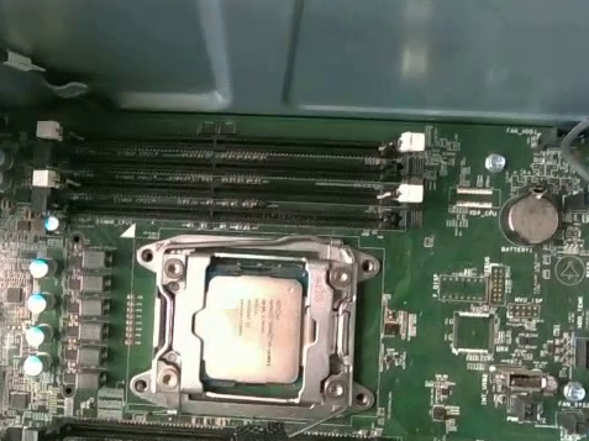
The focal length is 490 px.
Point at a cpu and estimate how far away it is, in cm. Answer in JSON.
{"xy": [257, 327], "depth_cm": 20.1}
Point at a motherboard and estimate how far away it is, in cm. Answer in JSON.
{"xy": [483, 263], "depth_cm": 20.6}
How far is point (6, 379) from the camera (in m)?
0.213
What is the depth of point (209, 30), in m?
0.146
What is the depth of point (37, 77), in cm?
18.5
